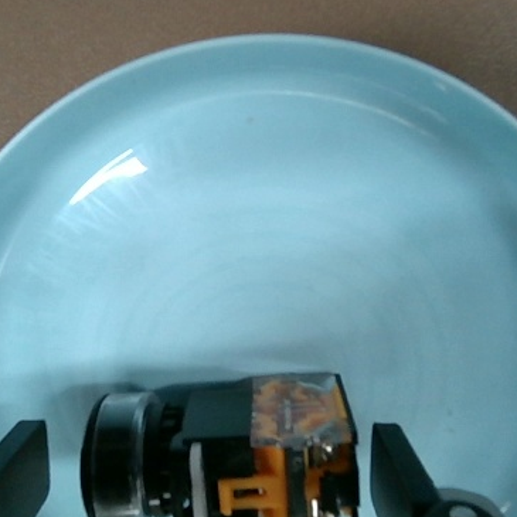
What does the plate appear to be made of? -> Glazed ceramic
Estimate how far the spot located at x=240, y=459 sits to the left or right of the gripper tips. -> 1 cm to the right
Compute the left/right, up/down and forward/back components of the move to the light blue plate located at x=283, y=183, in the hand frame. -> 2 cm to the right, 8 cm up and 2 cm back
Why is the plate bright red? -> The plate is not bright red; it is light blue.
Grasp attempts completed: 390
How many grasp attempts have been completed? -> 390 grasp attempts
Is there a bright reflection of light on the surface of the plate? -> Yes, a bright reflection is visible on the plate.
